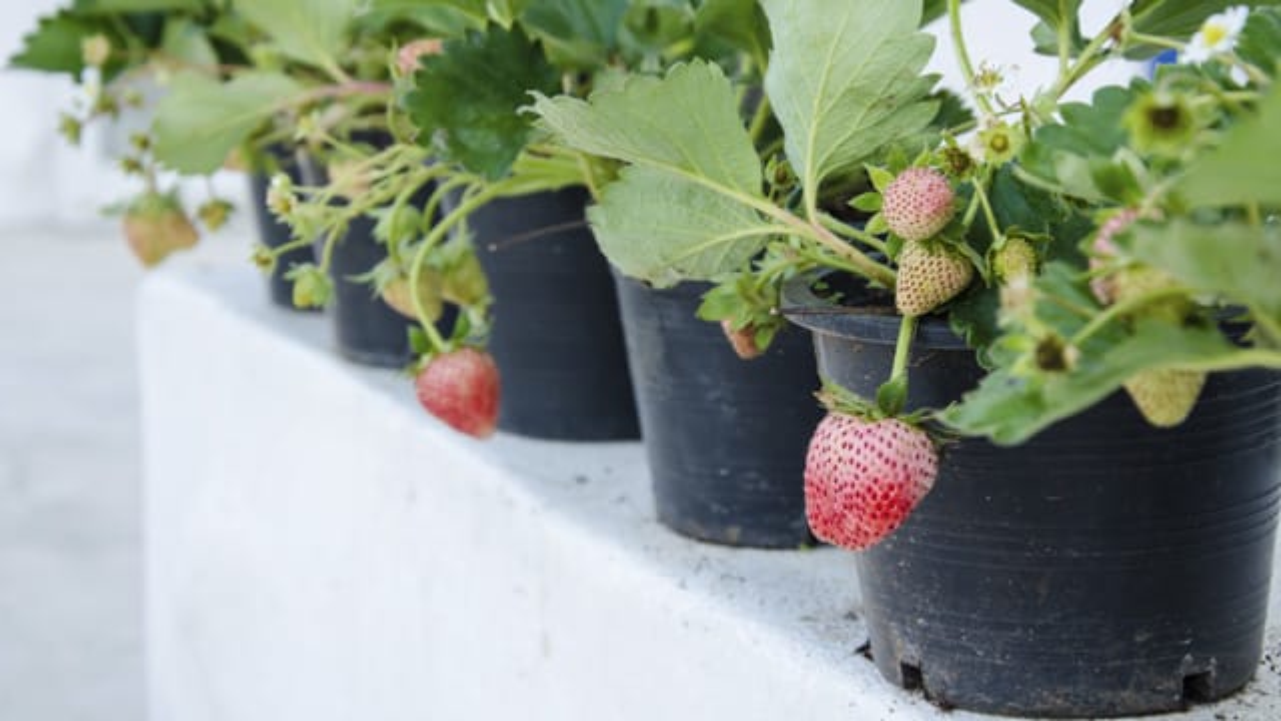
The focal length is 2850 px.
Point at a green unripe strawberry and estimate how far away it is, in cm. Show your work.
Location: (929, 277)
Endpoints: (895, 297), (965, 259)
Apparent span = √((965 - 895)² + (297 - 259)²) = 80 px
True span ≈ 2.2 cm
Distance = focal length · true span / apparent span = 2850 · 2.2 / 80 = 78.4 cm
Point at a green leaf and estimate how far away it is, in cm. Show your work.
Location: (1089, 379)
Endpoints: (941, 419), (1277, 359)
Apparent span = √((1277 - 941)² + (419 - 359)²) = 341 px
True span ≈ 7.9 cm
Distance = focal length · true span / apparent span = 2850 · 7.9 / 341 = 66.0 cm
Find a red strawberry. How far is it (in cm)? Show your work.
Location: (865, 477)
Endpoints: (813, 529), (913, 427)
Apparent span = √((913 - 813)² + (529 - 427)²) = 143 px
True span ≈ 3.9 cm
Distance = focal length · true span / apparent span = 2850 · 3.9 / 143 = 77.7 cm
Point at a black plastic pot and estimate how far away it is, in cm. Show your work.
Location: (719, 421)
Endpoints: (637, 281), (777, 547)
Apparent span = √((777 - 637)² + (547 - 281)²) = 301 px
True span ≈ 11.3 cm
Distance = focal length · true span / apparent span = 2850 · 11.3 / 301 = 107.0 cm
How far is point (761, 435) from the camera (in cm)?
106.4
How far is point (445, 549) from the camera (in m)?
1.28
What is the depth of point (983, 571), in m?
0.84
